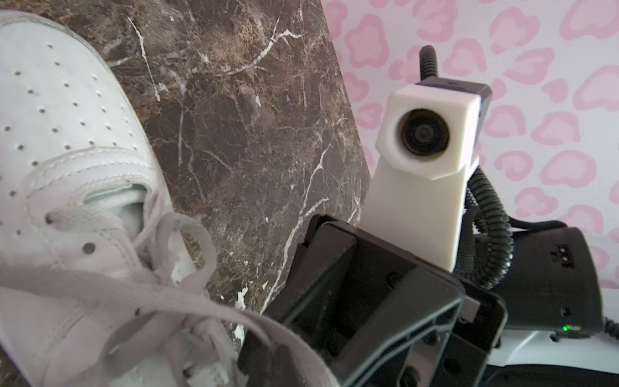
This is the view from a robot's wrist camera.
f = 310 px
Let me know the depth of the surface at [290, 248]. Measure in inches. Leave out the unit.
Answer:
13.6
I want to know how far the surface at [612, 189] is from the surface at [159, 208]. Measure in inches. Leave out the unit.
Answer:
29.5
what is distance between the surface at [290, 248] and the surface at [543, 312]
Measure in inches. Leave out the unit.
Answer:
8.5
